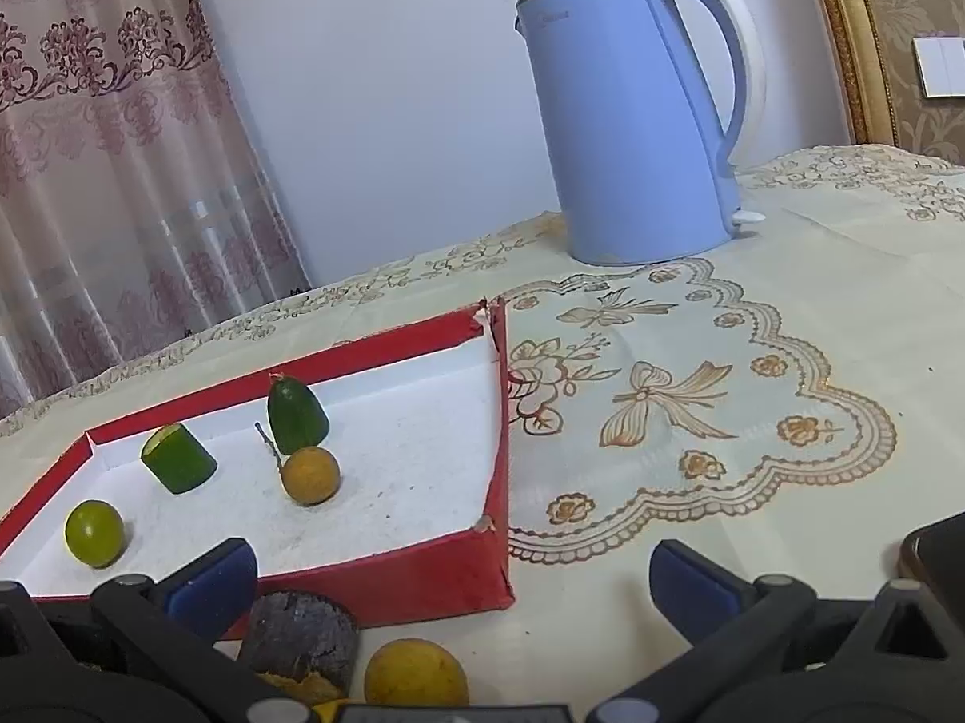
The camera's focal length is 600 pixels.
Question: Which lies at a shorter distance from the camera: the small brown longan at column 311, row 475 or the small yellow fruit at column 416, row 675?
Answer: the small yellow fruit

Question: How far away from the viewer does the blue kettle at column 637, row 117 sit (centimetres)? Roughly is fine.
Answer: 38cm

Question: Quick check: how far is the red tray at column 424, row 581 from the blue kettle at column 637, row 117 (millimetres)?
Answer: 361mm

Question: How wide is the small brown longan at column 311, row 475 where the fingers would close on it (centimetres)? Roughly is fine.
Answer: 3cm

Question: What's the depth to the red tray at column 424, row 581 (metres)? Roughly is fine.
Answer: 0.18m

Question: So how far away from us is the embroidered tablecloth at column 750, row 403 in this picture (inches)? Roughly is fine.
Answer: 9in

